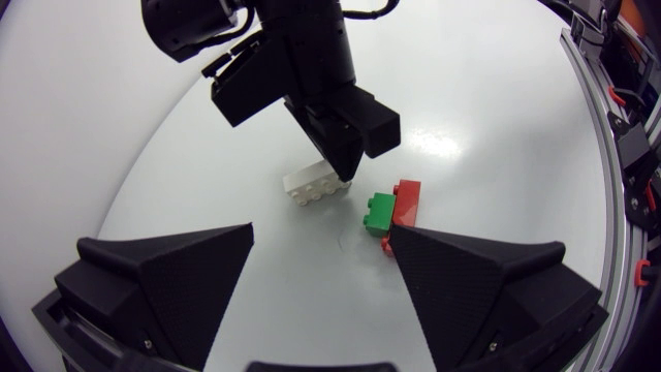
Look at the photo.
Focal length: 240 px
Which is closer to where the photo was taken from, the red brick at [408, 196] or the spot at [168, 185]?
Pretty sure it's the red brick at [408, 196].
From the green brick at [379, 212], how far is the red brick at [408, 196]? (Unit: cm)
Straight line: 2.8 centimetres.
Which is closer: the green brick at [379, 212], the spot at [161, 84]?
I'd say the green brick at [379, 212].
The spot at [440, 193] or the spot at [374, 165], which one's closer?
The spot at [440, 193] is closer to the camera.
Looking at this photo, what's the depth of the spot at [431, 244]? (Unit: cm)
Around 7.2 centimetres.
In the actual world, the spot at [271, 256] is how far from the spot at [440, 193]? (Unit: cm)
Just about 18.3 centimetres.
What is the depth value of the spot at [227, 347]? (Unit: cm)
Roughly 18.4 centimetres from the viewpoint.
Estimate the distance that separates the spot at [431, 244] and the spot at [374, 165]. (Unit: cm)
Around 17.9 centimetres, point to point.
